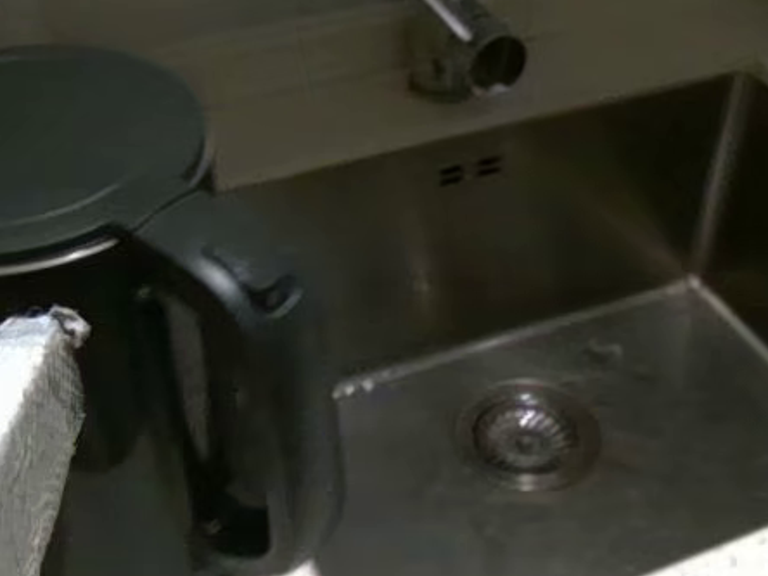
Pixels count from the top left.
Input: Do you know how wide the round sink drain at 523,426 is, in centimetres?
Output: 11.1
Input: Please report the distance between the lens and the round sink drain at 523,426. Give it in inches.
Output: 35.8
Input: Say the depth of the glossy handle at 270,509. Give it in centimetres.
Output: 38.4
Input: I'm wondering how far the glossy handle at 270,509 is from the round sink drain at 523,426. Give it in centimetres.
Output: 54.3
